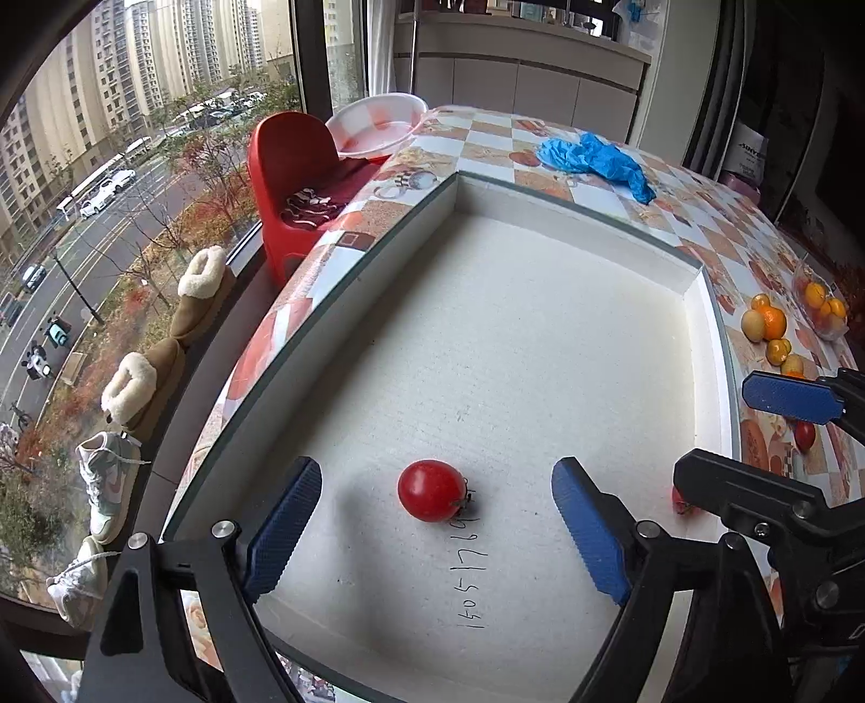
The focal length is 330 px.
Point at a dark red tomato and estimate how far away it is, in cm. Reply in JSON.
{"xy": [431, 489], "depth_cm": 10.9}
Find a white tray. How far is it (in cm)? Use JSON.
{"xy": [508, 333], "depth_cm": 17.8}
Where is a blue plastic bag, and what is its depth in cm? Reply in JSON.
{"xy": [587, 157], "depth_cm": 32.8}
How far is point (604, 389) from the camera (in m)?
0.160
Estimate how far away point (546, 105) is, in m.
1.120
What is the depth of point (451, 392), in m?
0.155
